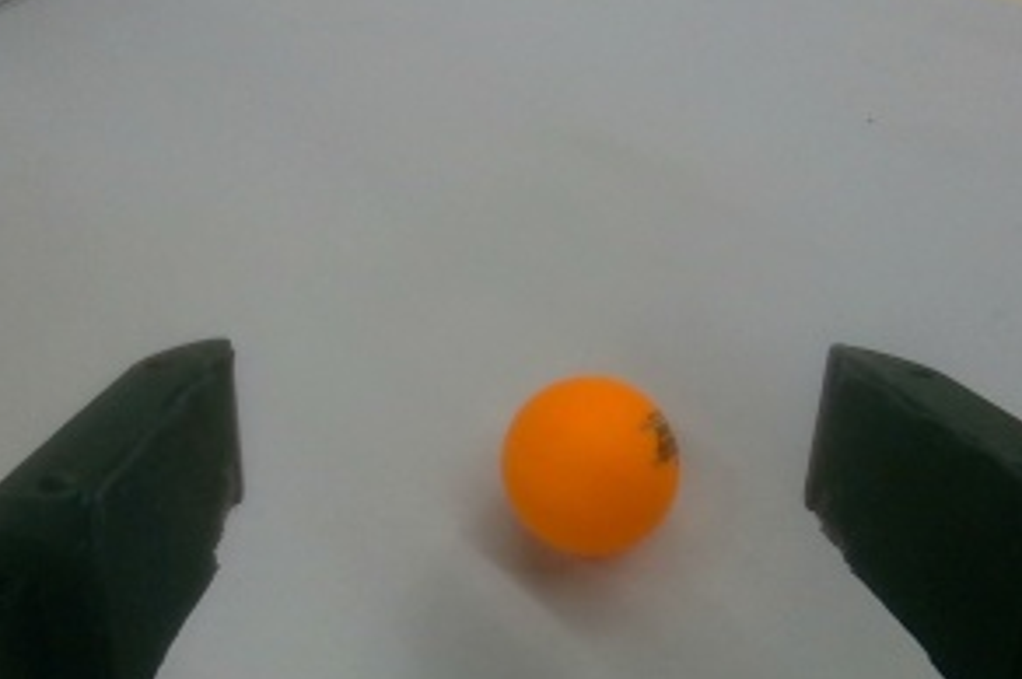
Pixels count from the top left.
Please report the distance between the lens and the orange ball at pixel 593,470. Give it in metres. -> 0.161
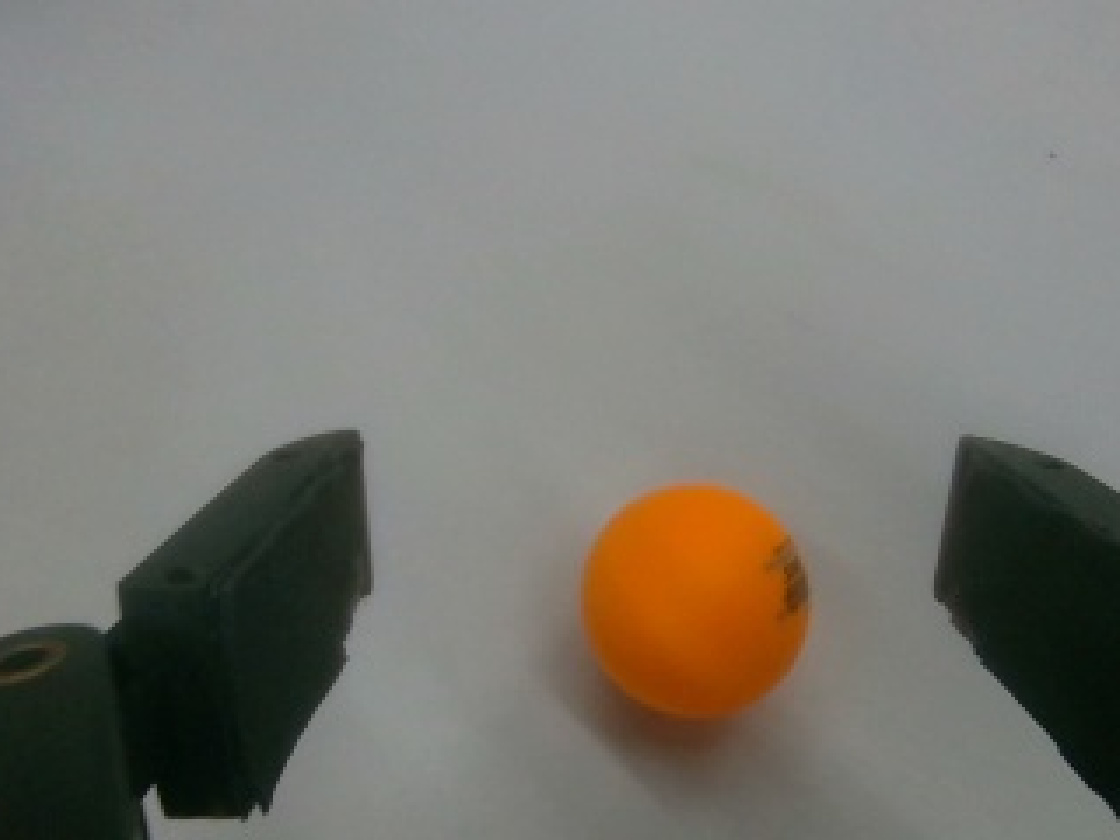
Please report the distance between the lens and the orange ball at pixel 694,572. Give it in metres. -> 0.125
